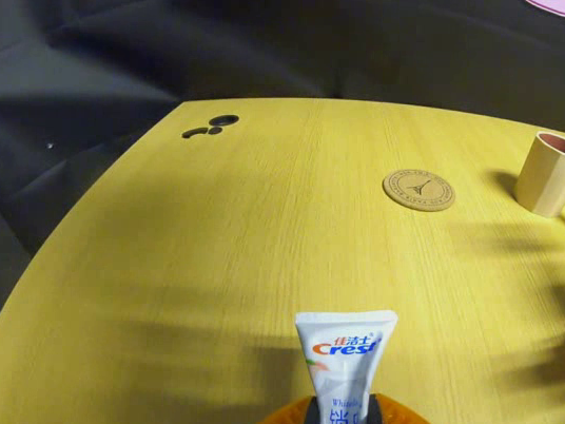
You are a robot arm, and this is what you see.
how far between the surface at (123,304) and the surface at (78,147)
Around 22.1 inches.
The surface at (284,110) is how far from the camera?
Around 26.2 inches.
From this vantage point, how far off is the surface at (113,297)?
Around 11.4 inches.
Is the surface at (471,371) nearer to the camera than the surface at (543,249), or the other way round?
The surface at (471,371).
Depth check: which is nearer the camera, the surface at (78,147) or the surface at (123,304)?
The surface at (123,304).
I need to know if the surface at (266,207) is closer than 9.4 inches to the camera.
No.
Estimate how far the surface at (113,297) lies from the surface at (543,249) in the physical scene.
Around 18.5 inches.
